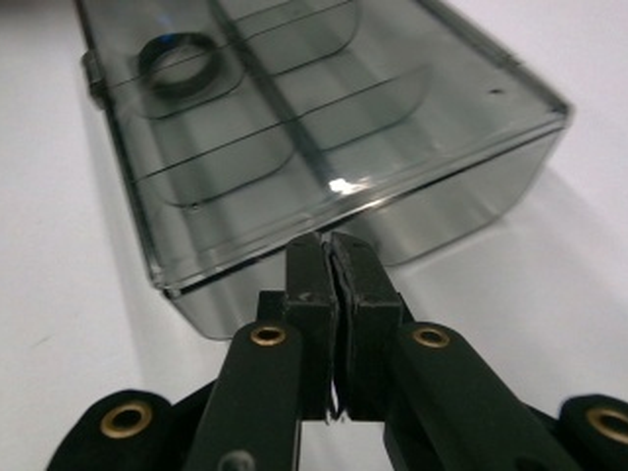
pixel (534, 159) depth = 0.134 m
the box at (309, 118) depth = 0.198 m
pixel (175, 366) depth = 0.140 m
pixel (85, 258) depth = 0.164 m
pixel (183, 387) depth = 0.136 m
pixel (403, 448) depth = 0.067 m
